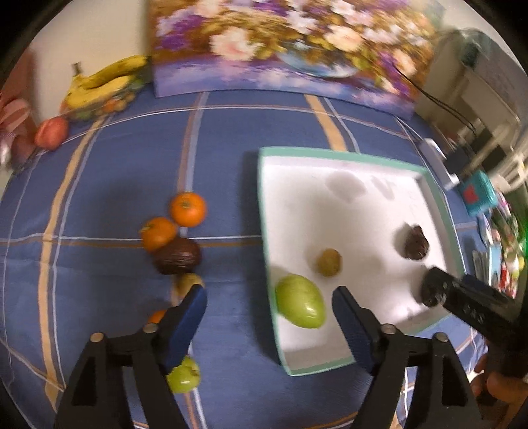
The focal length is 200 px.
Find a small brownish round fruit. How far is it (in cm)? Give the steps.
Position in the image: (329, 262)
Opposite edges: (329, 248), (329, 277)
Size in the image = 277 - 248 = 29 px
Real size ≈ 2.8 cm
Distance = focal length × real size / size in the image = 200 × 2.8 / 29 = 19.3 cm
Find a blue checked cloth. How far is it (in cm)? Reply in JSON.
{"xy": [116, 198], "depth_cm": 20.0}
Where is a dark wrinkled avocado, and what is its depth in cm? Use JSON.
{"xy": [415, 243], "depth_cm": 19.9}
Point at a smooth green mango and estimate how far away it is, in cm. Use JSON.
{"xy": [300, 306], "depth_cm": 15.0}
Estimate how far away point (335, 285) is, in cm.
19.4
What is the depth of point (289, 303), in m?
0.152
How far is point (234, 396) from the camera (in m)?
0.142
